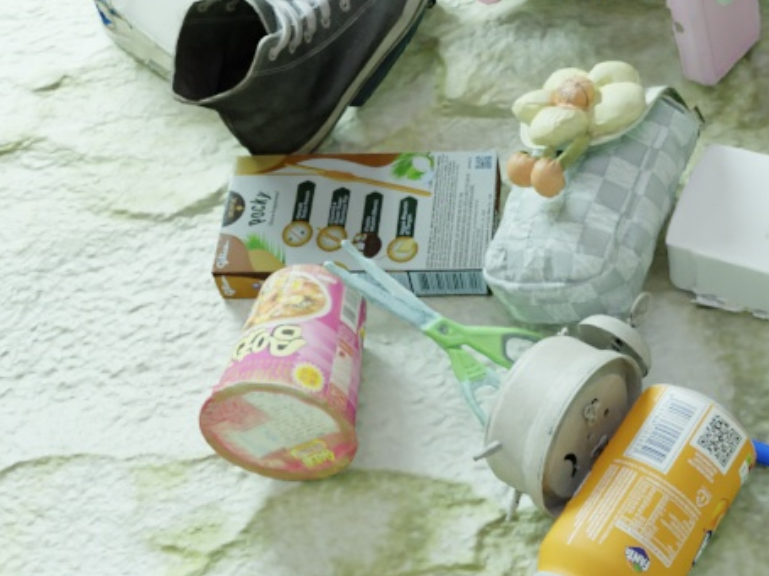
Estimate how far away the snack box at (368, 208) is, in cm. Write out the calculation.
Opposite edges: (220, 225), (498, 221)
Real size ≈ 19.1 cm
Size in the image = √((498 − 220)² + (225 − 221)²) = 278 px
Focal length ≈ 1550 px
Depth = focal length × real size ÷ size in the image = 1550 × 19.1 ÷ 278 = 106.5 cm
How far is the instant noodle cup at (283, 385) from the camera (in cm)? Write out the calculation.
Opposite edges: (288, 265), (288, 480)
Real size ≈ 13.5 cm
Size in the image = 480 − 265 = 215 px
Depth = focal length × real size ÷ size in the image = 1550 × 13.5 ÷ 215 = 97.3 cm
